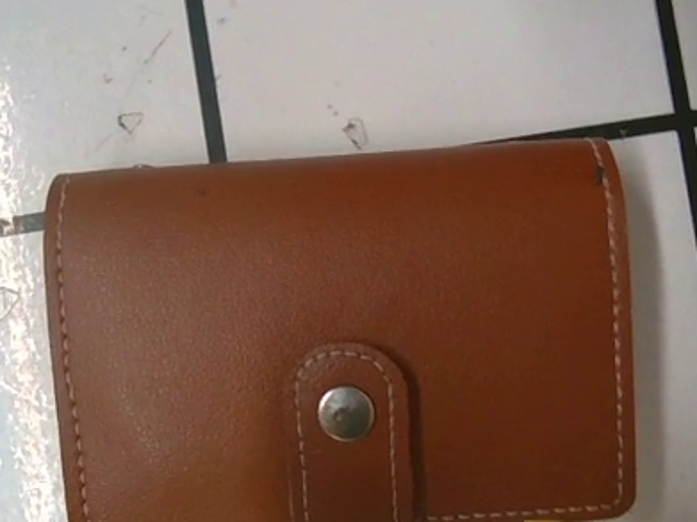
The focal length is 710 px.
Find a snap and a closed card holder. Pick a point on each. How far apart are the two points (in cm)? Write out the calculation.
Snap: at (346, 414), depth ≈ 12.3 cm
Closed card holder: at (318, 294), depth ≈ 12.8 cm
Gap across the image ≈ 2.2 cm
Depth gap = 12.8 - 12.3 = 0.5 cm
Total distance = sqrt(gap across the image^2 + depth gap^2) = sqrt(2.2^2 + 0.5^2) = 2.3 cm
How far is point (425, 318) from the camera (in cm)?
12.8
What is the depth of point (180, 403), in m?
0.130
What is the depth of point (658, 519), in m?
0.149
